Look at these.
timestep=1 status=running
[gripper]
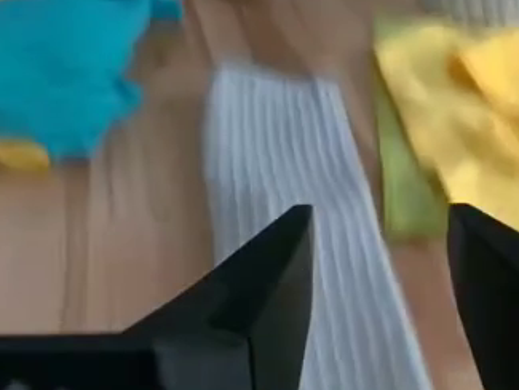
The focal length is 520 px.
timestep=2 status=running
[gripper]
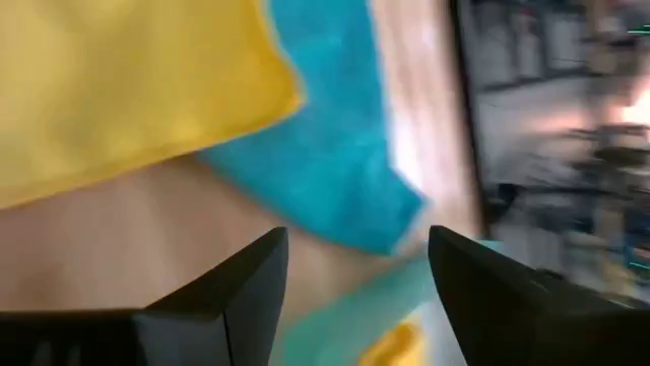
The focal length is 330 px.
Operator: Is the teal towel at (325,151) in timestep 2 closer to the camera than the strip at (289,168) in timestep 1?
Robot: yes
